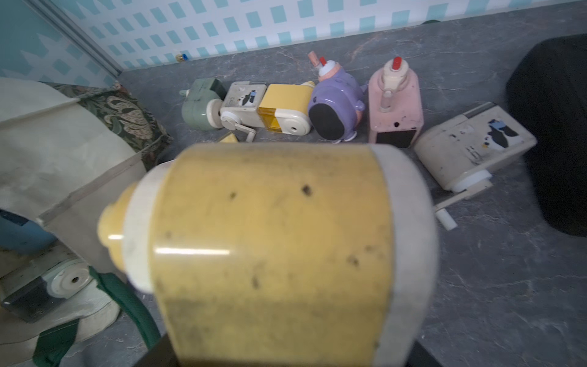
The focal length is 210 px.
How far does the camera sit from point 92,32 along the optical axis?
59.0 centimetres

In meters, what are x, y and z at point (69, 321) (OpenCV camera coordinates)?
(-0.325, 0.195, 0.303)

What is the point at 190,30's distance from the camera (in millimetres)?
523

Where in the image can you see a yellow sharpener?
(275, 248)

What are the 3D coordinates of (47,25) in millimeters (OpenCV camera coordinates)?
(-644, -383, 544)

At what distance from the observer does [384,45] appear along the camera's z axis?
1.249 ft

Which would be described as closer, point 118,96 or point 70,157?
point 70,157

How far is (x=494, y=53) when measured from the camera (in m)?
0.31

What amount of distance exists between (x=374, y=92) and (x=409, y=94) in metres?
0.04

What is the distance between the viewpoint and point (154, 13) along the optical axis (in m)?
0.51

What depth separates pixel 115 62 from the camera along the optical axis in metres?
0.67

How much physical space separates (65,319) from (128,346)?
117mm

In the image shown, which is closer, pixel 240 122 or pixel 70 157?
pixel 70 157

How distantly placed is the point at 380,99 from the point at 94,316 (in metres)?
0.49

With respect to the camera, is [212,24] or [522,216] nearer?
[522,216]

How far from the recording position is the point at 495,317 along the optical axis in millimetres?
192

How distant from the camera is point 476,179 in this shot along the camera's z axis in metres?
0.21

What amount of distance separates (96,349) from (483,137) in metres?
0.55
